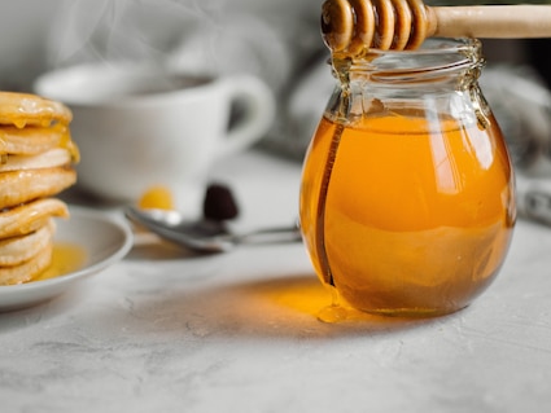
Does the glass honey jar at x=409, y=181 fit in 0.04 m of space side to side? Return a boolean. false
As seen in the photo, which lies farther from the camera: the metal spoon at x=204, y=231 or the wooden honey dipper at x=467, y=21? the metal spoon
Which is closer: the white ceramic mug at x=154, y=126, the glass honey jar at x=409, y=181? the glass honey jar
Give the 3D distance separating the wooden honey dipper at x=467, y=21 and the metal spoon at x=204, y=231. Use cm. 20.9 cm
